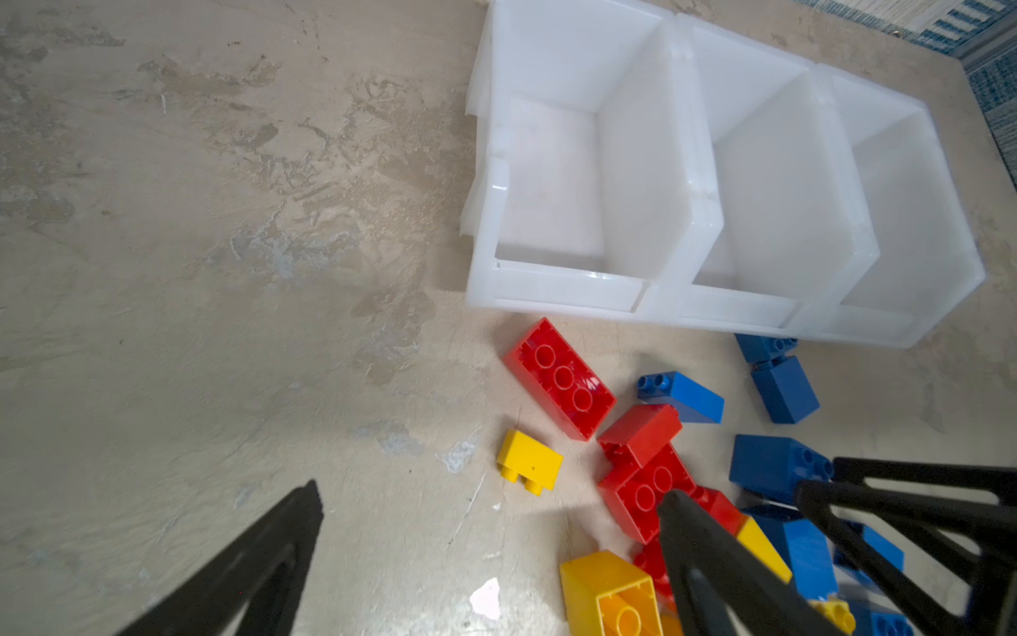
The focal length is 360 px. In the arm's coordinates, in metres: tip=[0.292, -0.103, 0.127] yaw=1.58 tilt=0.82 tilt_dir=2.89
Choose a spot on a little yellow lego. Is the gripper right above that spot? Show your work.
Little yellow lego: at (528, 460)
Where the gripper would land: (435, 473)
Error right in the image ≈ 0.050 m
Error up in the image ≈ 0.007 m
Image right, in the arm's axes = (cos(yaw), sin(yaw)) = (cos(1.58), sin(1.58)) = (-0.009, 1.000)
Image up, in the arm's axes = (-sin(yaw), cos(yaw)) = (-1.000, -0.009)
Move = error right · image right + error up · image up = 0.050 · (-0.009, 1.000) + 0.007 · (-1.000, -0.009) = (-0.007, 0.050) m
Target = tip + move = (0.292, -0.103) + (-0.007, 0.050) = (0.285, -0.053) m
Distance to move = √((-0.007)² + 0.050²) = 0.050 m
Lined up (within 0.02 m)? 0.050 ≥ 0.02, so no
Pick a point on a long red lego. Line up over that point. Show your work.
Long red lego: at (562, 379)
Where the gripper would land: (435, 473)
Error right in the image ≈ 0.071 m
Error up in the image ≈ 0.048 m
Image right, in the arm's axes = (cos(yaw), sin(yaw)) = (cos(1.58), sin(1.58)) = (-0.009, 1.000)
Image up, in the arm's axes = (-sin(yaw), cos(yaw)) = (-1.000, -0.009)
Move = error right · image right + error up · image up = 0.071 · (-0.009, 1.000) + 0.048 · (-1.000, -0.009) = (-0.049, 0.071) m
Target = tip + move = (0.292, -0.103) + (-0.049, 0.071) = (0.243, -0.032) m
Distance to move = √((-0.049)² + 0.071²) = 0.086 m
Already lined up (within 0.02 m)? 0.086 ≥ 0.02, so no
